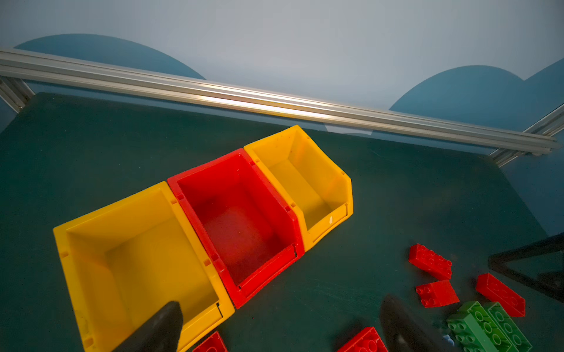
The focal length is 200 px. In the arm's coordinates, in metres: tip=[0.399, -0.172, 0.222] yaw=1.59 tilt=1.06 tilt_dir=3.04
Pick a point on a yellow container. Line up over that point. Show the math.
Yellow container: at (136, 262)
Spot straight below the gripper: (246, 315)
Offset right in the picture ≈ -0.156 m
Offset up in the picture ≈ 0.060 m
Picture right, in the arm's axes = (cos(yaw), sin(yaw)) = (cos(1.59), sin(1.59)) = (-0.019, 1.000)
Picture up, in the arm's axes = (-sin(yaw), cos(yaw)) = (-1.000, -0.019)
Move = offset right * picture right + offset up * picture up = -0.156 * (-0.019, 1.000) + 0.060 * (-1.000, -0.019) = (-0.057, -0.157) m
New position = tip + move = (0.399, -0.172) + (-0.057, -0.157) = (0.342, -0.329) m
Distance to move = sqrt((-0.057)^2 + (-0.157)^2) = 0.167 m
Lined up to begin with (within 0.02 m)? 0.167 >= 0.02, so no
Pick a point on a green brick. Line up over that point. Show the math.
Green brick: at (504, 321)
Spot straight below the gripper: (246, 315)
Offset right in the picture ≈ 0.405 m
Offset up in the picture ≈ -0.012 m
Picture right, in the arm's axes = (cos(yaw), sin(yaw)) = (cos(1.59), sin(1.59)) = (-0.019, 1.000)
Picture up, in the arm's axes = (-sin(yaw), cos(yaw)) = (-1.000, -0.019)
Move = offset right * picture right + offset up * picture up = 0.405 * (-0.019, 1.000) + (-0.012) * (-1.000, -0.019) = (0.004, 0.405) m
New position = tip + move = (0.399, -0.172) + (0.004, 0.405) = (0.403, 0.233) m
Distance to move = sqrt(0.004^2 + 0.405^2) = 0.405 m
Lined up to begin with (within 0.02 m)? 0.405 >= 0.02, so no
